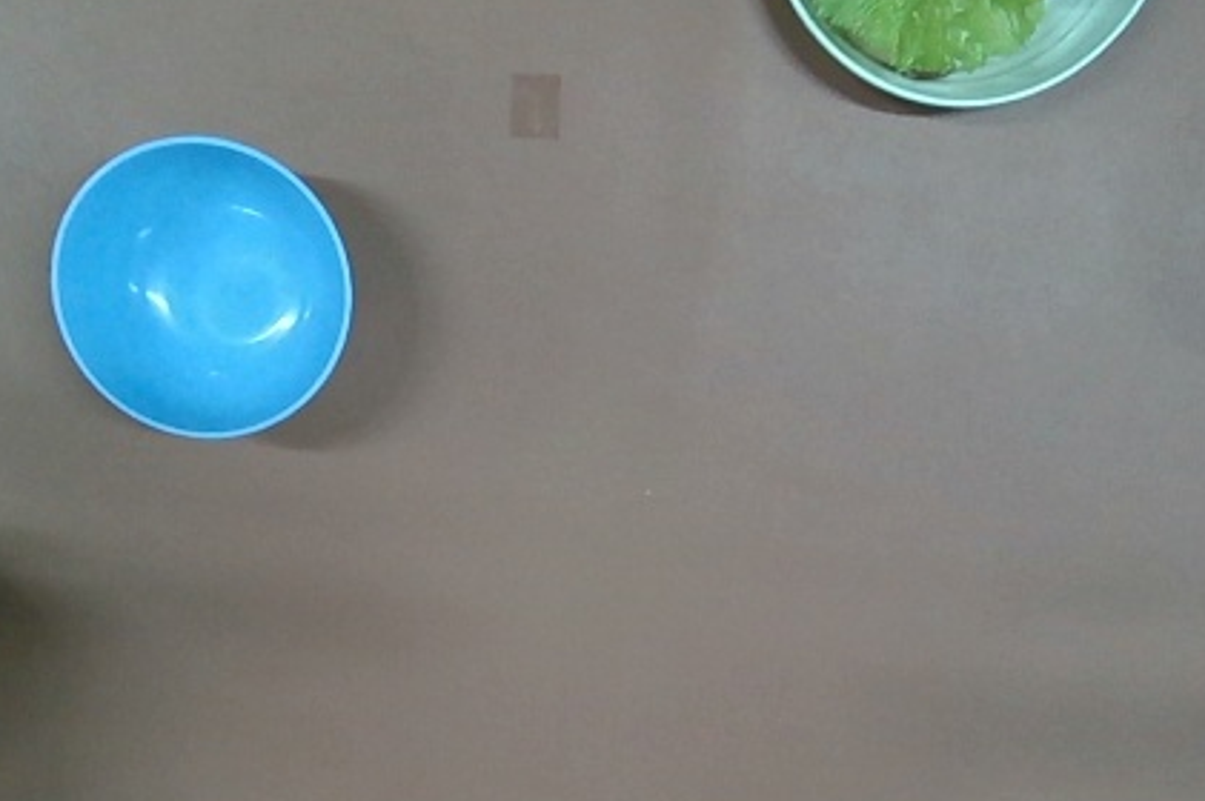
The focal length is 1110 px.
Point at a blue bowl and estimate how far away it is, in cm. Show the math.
Pixel: (204, 284)
Opposite edges: (52, 287), (350, 287)
Apparent size = 350 - 52 = 298 px
True size ≈ 13.4 cm
Depth = focal length * true size / apparent size = 1110 * 13.4 / 298 = 49.9 cm
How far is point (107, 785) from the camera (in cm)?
61.1
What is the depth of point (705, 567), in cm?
59.6
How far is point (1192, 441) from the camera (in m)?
0.59
